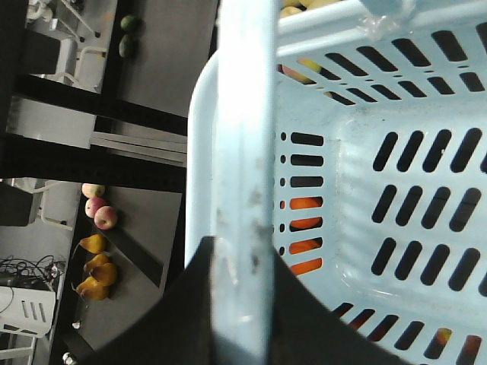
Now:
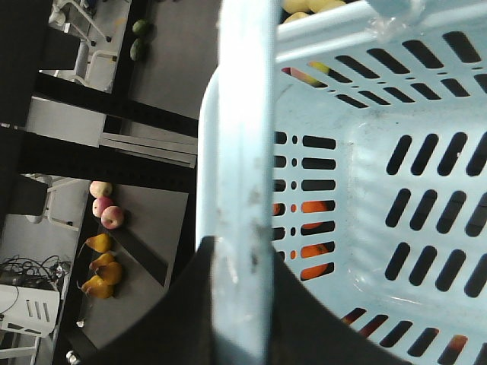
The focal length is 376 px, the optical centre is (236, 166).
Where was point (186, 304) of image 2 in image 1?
on the gripper
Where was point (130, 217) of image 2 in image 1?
[124, 217]
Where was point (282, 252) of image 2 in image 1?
hidden
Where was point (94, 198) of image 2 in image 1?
[87, 199]
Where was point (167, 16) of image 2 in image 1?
[156, 11]
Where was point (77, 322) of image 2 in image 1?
[73, 324]
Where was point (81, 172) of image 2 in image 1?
[70, 174]
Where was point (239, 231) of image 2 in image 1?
moved
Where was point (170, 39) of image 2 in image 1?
[160, 35]
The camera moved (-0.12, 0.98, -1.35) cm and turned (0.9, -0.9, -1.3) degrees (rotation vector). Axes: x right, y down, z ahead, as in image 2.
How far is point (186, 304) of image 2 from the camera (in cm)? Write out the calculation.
Match in image 1: it moves with the camera, so can't triangulate
Depth by eye: about 7.7 cm
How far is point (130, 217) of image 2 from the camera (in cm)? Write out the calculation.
Match in image 1: (124, 217)
Lens distortion: small
With the camera's turn undone = (124, 217) rotated by (-0.9, 0.9, 1.3) degrees = (129, 220)
Parallax in y = 220 - 217 = 3 px, too small to triangulate
Depth by eye: about 135.3 cm
